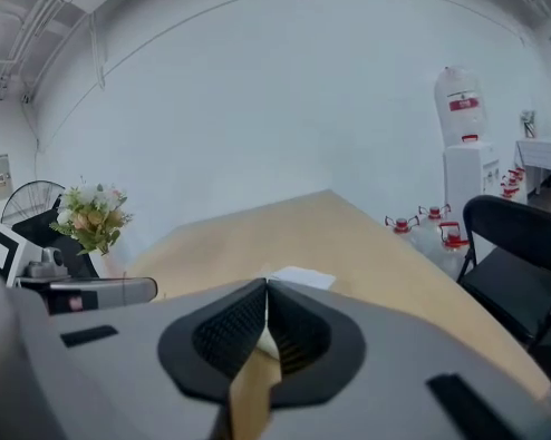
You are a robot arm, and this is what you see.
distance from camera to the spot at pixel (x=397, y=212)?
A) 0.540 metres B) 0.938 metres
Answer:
B) 0.938 metres
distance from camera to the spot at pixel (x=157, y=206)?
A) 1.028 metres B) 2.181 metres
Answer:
A) 1.028 metres
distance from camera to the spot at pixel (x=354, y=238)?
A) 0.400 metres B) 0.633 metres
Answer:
A) 0.400 metres
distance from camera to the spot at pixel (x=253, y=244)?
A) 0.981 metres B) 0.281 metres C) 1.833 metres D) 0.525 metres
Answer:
D) 0.525 metres
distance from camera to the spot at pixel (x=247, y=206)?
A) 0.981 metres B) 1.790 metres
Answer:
A) 0.981 metres
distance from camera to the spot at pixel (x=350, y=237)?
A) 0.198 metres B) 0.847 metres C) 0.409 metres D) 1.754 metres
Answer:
C) 0.409 metres
